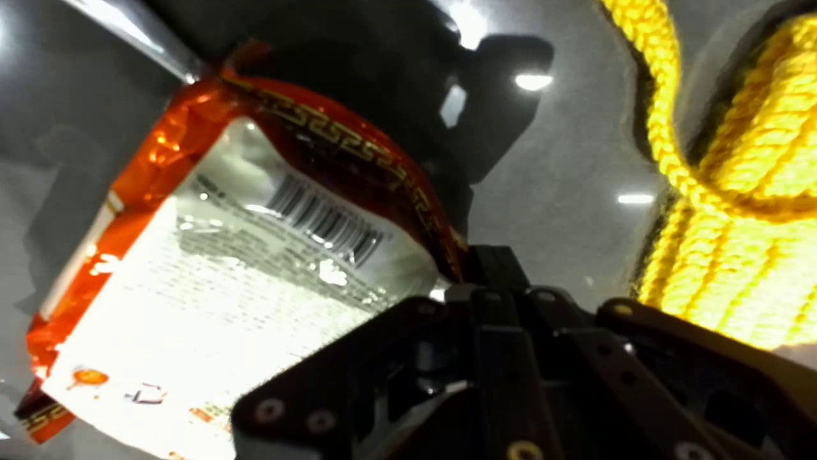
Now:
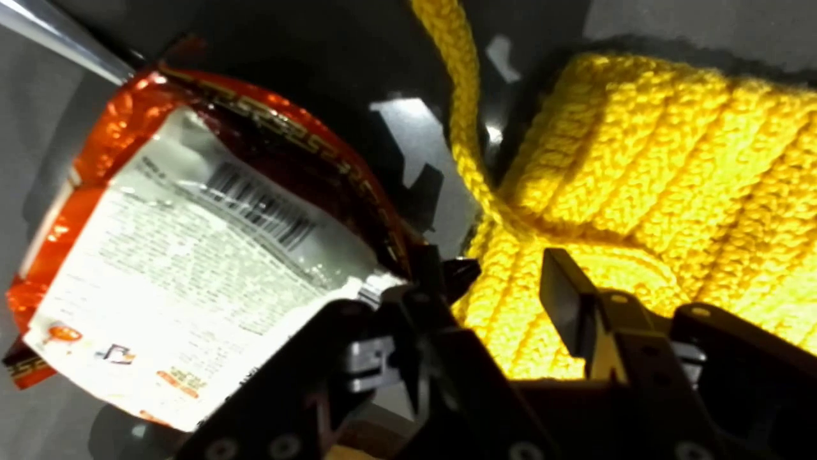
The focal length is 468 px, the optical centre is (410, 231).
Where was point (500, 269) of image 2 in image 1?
[700, 257]
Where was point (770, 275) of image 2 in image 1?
out of view
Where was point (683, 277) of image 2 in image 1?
out of view
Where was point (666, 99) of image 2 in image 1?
out of view
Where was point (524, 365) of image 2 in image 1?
hidden
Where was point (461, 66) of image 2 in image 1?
[666, 61]
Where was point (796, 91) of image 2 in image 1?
out of view
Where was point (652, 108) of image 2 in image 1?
out of view
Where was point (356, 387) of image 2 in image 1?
on the gripper
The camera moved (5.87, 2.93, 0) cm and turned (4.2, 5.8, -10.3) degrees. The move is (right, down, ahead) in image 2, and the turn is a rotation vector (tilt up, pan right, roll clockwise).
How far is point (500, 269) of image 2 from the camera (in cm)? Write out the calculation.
Match in image 1: (700, 257)
Lens distortion: small
Without the rotation = (700, 257) rotated by (-4.2, -5.8, 10.3) degrees = (629, 334)
Parallax in x = 629 − 500 = 129 px
Pixels from centre = 629 − 410 = 219 px
Depth = (focal length × move right − pixels from centre × move ahead) / parallax = (468 × 5.87 − 219 × 0) / 129 = (2747.16 − 0) / 129 = 2747.16 / 129 = 21.3 cm
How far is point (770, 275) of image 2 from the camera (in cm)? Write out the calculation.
Match in image 1: out of view, so can't triangulate
Depth by eye ≈ 21.4 cm
